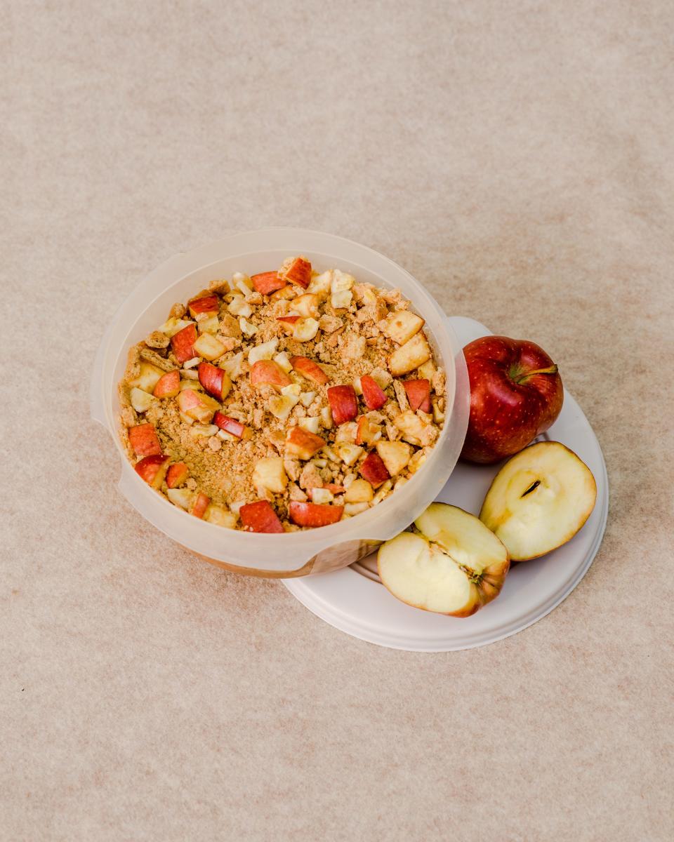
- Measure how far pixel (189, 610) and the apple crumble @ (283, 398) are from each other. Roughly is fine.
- It comes to 15cm.
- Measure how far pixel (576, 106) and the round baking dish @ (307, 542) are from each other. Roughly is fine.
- It comes to 48cm.
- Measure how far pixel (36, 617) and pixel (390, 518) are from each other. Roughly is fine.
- It comes to 23cm.
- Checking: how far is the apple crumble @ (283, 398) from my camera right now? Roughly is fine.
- 72cm, roughly.
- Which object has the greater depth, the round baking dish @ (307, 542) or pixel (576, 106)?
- That's pixel (576, 106).
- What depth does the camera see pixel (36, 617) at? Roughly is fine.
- It's 78cm away.
